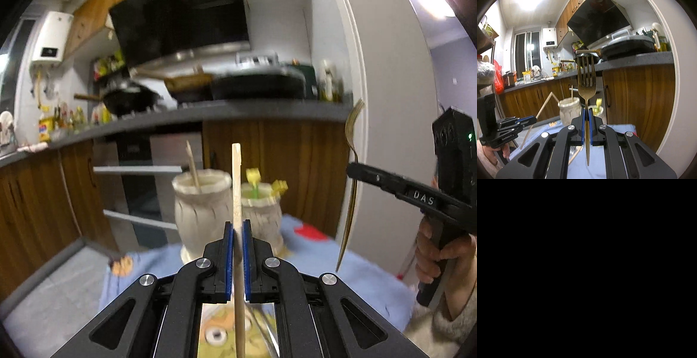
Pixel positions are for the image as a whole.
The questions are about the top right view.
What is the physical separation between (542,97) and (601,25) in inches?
55.44

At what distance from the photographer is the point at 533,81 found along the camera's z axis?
3.896 ft

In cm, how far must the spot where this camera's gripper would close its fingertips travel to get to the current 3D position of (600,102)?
17.6

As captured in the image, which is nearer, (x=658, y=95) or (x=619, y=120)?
(x=658, y=95)

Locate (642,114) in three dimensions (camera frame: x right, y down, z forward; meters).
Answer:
(0.285, 0.124, 0.345)

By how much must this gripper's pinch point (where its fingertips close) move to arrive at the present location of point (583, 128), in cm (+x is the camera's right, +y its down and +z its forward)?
(-0.4, 0.2, -5.0)

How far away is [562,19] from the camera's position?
1231mm

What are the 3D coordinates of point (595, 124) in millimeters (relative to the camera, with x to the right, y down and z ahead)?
(10, 36, 86)

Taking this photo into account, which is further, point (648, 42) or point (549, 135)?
point (648, 42)

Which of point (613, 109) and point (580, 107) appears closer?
point (580, 107)

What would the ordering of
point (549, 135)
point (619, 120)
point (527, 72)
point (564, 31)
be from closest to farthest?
point (549, 135) < point (619, 120) < point (564, 31) < point (527, 72)

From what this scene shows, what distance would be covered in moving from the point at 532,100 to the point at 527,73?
732 millimetres

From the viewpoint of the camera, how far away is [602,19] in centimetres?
76.4

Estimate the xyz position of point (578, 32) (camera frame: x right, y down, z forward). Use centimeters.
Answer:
(-12.9, -96.6, 116.5)

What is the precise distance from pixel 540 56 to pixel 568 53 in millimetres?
713

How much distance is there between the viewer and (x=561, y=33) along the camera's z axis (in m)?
1.40

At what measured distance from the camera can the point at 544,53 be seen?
172.3cm

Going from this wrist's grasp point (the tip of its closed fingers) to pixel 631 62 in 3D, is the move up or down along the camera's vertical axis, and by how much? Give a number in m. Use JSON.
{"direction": "up", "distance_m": 0.158}

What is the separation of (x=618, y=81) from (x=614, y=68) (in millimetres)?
73

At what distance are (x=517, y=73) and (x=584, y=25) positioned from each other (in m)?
1.78

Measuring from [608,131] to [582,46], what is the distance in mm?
1599

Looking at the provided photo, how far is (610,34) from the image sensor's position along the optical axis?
34.93 inches

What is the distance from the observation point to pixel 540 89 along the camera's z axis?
1273 millimetres

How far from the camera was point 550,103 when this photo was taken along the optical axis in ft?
4.54

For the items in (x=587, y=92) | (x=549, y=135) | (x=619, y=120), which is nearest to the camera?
(x=549, y=135)

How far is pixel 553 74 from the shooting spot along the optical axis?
1.73 meters

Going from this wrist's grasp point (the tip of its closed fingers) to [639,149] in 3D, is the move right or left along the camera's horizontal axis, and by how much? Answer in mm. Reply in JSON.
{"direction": "right", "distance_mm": 45}
